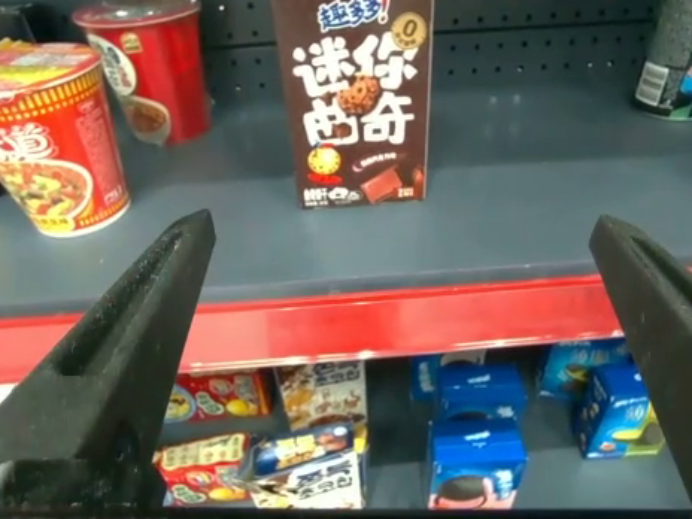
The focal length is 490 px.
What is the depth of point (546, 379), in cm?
64.0
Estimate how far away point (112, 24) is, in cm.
35.7
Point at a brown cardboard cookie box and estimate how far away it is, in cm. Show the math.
Pixel: (354, 94)
Edges: (287, 95), (428, 95)
Apparent size = 428 - 287 = 141 px
Real size ≈ 8.5 cm
Depth = focal length · real size / apparent size = 490 · 8.5 / 141 = 29.5 cm
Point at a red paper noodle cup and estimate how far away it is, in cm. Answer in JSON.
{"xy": [29, 133], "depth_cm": 27.5}
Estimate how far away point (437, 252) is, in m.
0.306
